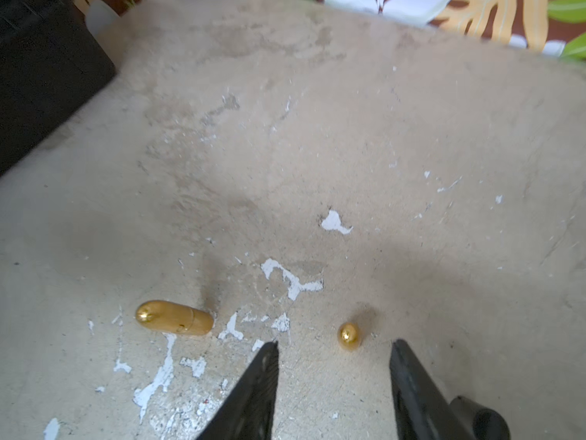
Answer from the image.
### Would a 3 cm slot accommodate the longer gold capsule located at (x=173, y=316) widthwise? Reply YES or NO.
YES

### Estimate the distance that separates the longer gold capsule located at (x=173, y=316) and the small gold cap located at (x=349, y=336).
Roughly 12.4 cm in a straight line.

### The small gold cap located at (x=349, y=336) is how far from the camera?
It's roughly 18.2 cm from the lens.

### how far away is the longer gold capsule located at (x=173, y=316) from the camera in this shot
18.2 cm or so.

